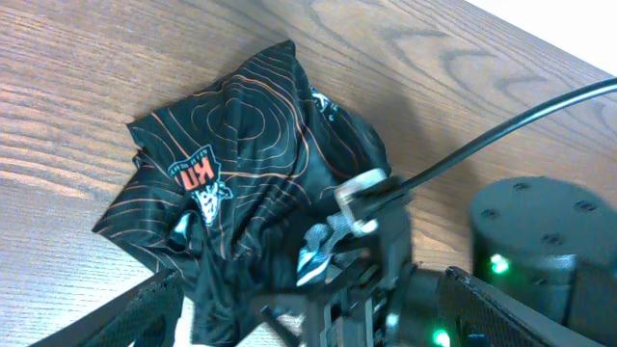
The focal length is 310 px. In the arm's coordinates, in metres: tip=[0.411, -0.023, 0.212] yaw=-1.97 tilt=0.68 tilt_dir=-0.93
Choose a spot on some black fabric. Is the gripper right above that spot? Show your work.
Black fabric: at (254, 146)
Going straight down, the gripper lands at: (227, 236)
Offset right in the picture ≈ 0.018 m
Offset up in the picture ≈ 0.077 m
Picture right, in the arm's axes = (cos(yaw), sin(yaw)) = (cos(-1.97), sin(-1.97)) = (-0.389, -0.921)
Picture up, in the arm's axes = (-sin(yaw), cos(yaw)) = (0.921, -0.389)
Move = offset right × picture right + offset up × picture up = 0.018 × (-0.389, -0.921) + 0.077 × (0.921, -0.389) = (0.064, -0.047) m
New position = tip + move = (0.411, -0.023) + (0.064, -0.047) = (0.475, -0.070) m
Length of the move = √(0.064² + (-0.047)²) = 0.079 m
Lined up (within 0.02 m)? 0.079 ≥ 0.02, so no
